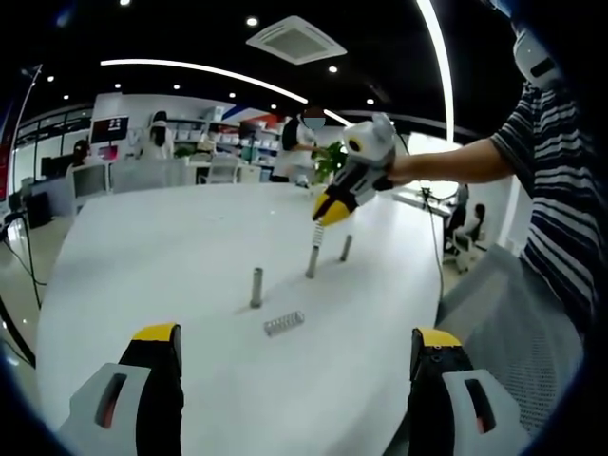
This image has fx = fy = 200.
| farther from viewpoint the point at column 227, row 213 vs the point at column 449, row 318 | The point at column 227, row 213 |
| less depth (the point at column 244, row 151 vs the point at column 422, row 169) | The point at column 422, row 169 |
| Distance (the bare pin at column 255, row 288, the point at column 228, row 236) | 0.253 m |
